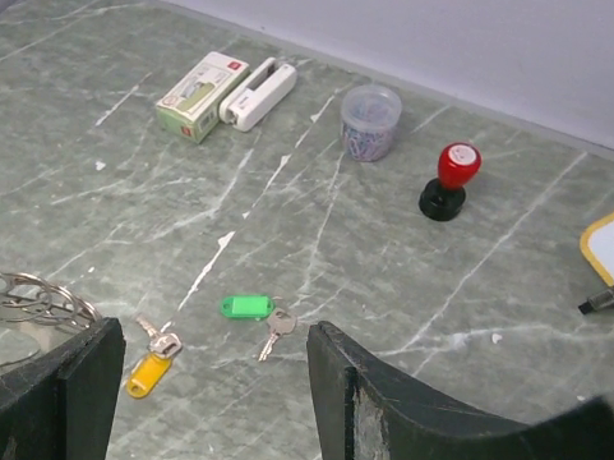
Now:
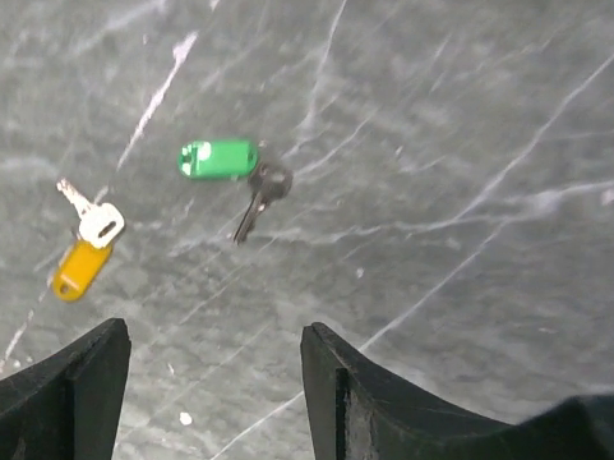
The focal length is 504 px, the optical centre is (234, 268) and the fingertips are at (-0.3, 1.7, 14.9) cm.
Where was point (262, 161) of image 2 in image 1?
[276, 309]
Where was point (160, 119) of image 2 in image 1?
[208, 280]
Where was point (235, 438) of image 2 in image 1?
out of view
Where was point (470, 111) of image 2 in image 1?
[406, 284]
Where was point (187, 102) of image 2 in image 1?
[226, 271]
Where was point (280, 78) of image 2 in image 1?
[287, 260]
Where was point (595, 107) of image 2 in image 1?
[480, 285]
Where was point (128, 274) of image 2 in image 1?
[182, 379]
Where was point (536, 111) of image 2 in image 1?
[446, 286]
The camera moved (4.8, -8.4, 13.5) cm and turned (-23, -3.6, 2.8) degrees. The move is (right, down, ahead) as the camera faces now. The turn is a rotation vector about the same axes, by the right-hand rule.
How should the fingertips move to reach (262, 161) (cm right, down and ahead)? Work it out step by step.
Match in image 1: (276, 309)
Lens distortion: small
Without the rotation = (276, 309) rotated by (23, 3.6, -2.8) degrees = (308, 97)
Disparity in y = 97 − 161 = -64 px
Pixels from centre = 97 − 268 = -171 px
Depth = (focal length × move down − pixels from centre × move ahead) / disparity = (504 × (-8.4) − (-171) × 13.5) / (-64) = (-4233.6 − (-2308.5)) / (-64) = -1925.1 / (-64) = 30.1 cm
Right of the camera = (x − centre x) × depth / focal length = (262 − 234) × 30.1 / 504 = 1.7 cm
Down from the camera = (y − centre y) × depth / focal length = (161 − 268) × 30.1 / 504 = -6.4 cm
Offset = (right, down, depth) − fingertips = (1.7, -6.4, 30.1) − (-0.3, 1.7, 14.9) = (2.0, -8.1, 15.2) cm
Between the fingers? no
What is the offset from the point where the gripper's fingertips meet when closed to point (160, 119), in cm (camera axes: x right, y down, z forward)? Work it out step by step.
Match in image 1: (208, 280)
Lens distortion: small
Without the rotation = (208, 280) rotated by (23, 3.6, -2.8) degrees = (235, 69)
Disparity in x = 235 − 160 = 75 px
Pixels from centre = 235 − 234 = 1 px
Depth = (focal length × move right − pixels from centre × move ahead) / disparity = (504 × 4.8 − 1 × 13.5) / 75 = (2419.2 − 13.5) / 75 = 2405.7 / 75 = 32.1 cm
Right of the camera = (x − centre x) × depth / focal length = (160 − 234) × 32.1 / 504 = -4.7 cm
Down from the camera = (y − centre y) × depth / focal length = (119 − 268) × 32.1 / 504 = -9.5 cm
Offset = (right, down, depth) − fingertips = (-4.7, -9.5, 32.1) − (-0.3, 1.7, 14.9) = (-4.4, -11.2, 17.2) cm
Between the fingers? no
